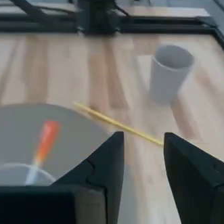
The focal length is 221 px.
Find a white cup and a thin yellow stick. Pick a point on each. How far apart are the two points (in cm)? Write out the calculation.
White cup: pixel (172, 71), depth: about 40.8 cm
Thin yellow stick: pixel (117, 123), depth: about 42.9 cm
Gap across the image: about 14.2 cm
Depth gap = 42.9 - 40.8 = 2.1 cm
Straight-line distance = sqrt(gap across the image^2 + depth gap^2) = sqrt(14.2^2 + 2.1^2) = 14.4 cm
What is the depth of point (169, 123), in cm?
44.5
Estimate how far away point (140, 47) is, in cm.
60.8
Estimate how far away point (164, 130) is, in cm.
43.2
